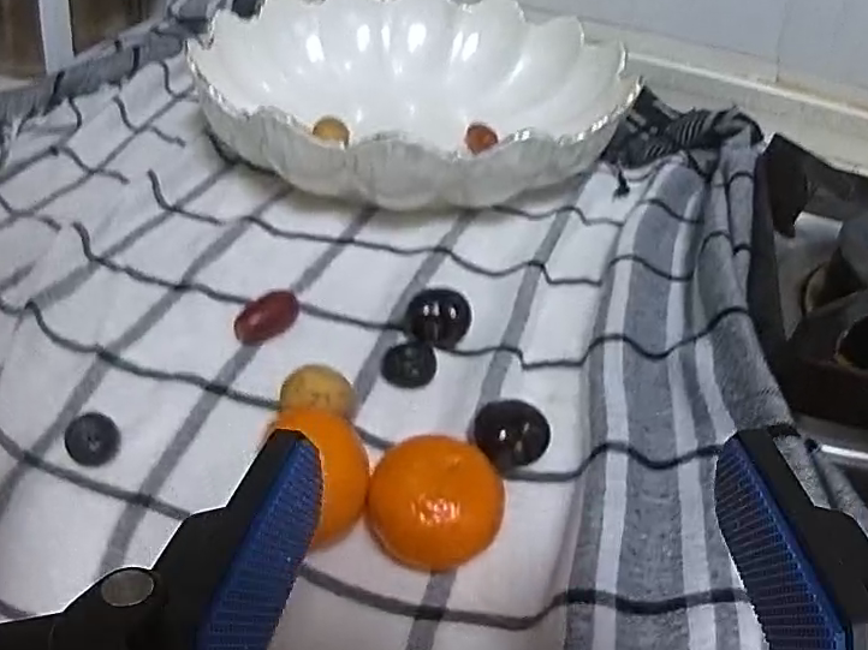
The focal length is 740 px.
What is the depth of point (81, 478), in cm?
22.6
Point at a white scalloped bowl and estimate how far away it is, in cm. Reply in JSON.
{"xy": [406, 105], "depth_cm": 51.7}
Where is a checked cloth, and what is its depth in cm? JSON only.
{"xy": [28, 279], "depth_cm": 30.8}
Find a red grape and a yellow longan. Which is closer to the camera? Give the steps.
Red grape: at (268, 315), depth ≈ 30.3 cm
Yellow longan: at (316, 387), depth ≈ 25.9 cm
Depths: 25.9 < 30.3
Closer: yellow longan
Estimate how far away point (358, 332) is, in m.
0.32
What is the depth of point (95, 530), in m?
0.21
